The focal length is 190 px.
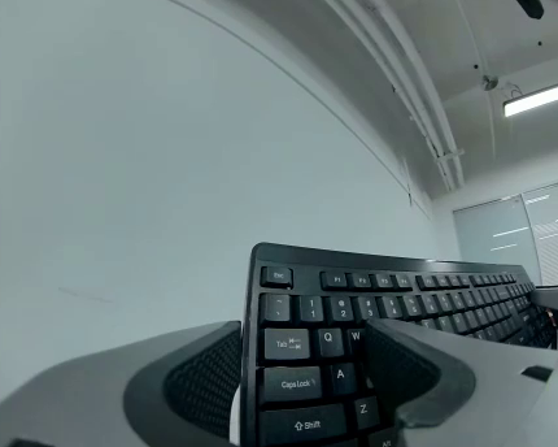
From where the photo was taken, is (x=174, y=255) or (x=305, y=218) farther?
(x=305, y=218)

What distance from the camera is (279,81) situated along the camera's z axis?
0.845m

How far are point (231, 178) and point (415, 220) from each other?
6.501ft

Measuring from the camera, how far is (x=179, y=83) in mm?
532

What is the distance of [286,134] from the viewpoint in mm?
783

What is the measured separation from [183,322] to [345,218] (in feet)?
2.566

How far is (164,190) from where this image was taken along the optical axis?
464 mm

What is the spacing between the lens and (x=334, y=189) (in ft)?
2.977

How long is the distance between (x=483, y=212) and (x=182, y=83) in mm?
3807

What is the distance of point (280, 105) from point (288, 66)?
0.355 metres

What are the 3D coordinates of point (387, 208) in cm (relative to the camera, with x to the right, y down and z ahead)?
(79.7, -11.3, 130.0)

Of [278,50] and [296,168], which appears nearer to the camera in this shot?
[296,168]

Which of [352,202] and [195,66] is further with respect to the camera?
[352,202]

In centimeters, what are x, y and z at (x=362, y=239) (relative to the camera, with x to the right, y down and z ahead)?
(44.1, 8.7, 96.9)

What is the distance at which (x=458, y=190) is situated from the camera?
2439mm

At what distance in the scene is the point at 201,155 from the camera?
0.542m

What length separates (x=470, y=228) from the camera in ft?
7.136
